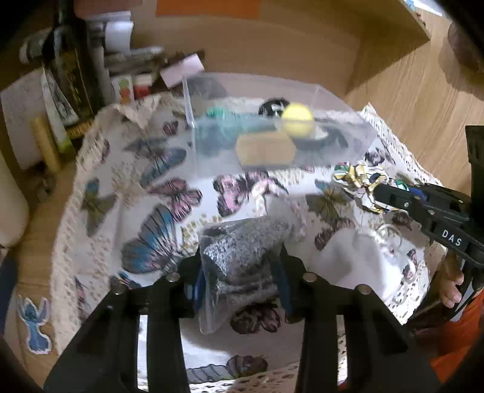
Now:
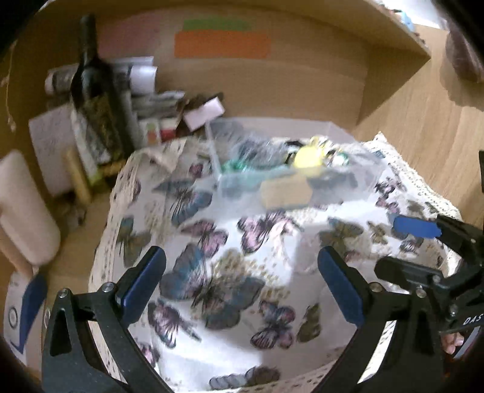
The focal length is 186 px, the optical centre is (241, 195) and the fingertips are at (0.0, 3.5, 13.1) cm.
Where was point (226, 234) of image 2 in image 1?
[200, 193]
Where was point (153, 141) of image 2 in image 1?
[126, 99]
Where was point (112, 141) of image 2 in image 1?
[81, 100]
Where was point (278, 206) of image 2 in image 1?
[258, 165]
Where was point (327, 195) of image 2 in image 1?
[313, 158]
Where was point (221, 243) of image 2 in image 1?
[194, 204]
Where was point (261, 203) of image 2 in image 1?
[240, 161]
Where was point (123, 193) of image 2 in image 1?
[90, 154]
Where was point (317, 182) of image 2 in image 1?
[302, 143]
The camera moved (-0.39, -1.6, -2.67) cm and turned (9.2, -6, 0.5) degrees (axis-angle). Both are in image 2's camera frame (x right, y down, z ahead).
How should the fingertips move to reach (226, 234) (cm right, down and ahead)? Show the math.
Same point in image 1: (200, 193)
Lens distortion: small
Without the rotation = (200, 193) rotated by (-9.2, 6, -0.5) degrees = (220, 223)
Disparity in y = 223 - 234 = -11 px
Pixels from centre = 223 - 195 = 28 px
Depth = (focal length * move down - pixels from centre * move ahead) / disparity = (186 * (-1.6) - 28 * (-2.67)) / (-11) = (-297.6 - (-74.76)) / (-11) = -222.84 / (-11) = 20.3 cm
Right of the camera = (x - centre x) * depth / focal length = (226 - 241) * 20.3 / 186 = -1.6 cm
Down from the camera = (y - centre y) * depth / focal length = (234 - 195) * 20.3 / 186 = 4.3 cm
Offset = (right, down, depth) - fingertips = (-1.6, 4.3, 20.3) - (0.0, 3.5, 13.1) = (-1.6, 0.8, 7.2) cm
Between the fingers? no
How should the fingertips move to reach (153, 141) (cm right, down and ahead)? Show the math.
Same point in image 1: (126, 99)
Lens distortion: too large to triangulate
Depth ≈ 28.2 cm
Right of the camera ≈ -15.0 cm
Down from the camera ≈ -9.1 cm
Offset = (right, down, depth) - fingertips = (-15.0, -9.1, 28.2) - (0.0, 3.5, 13.1) = (-15.0, -12.6, 15.1) cm
Between the fingers? no
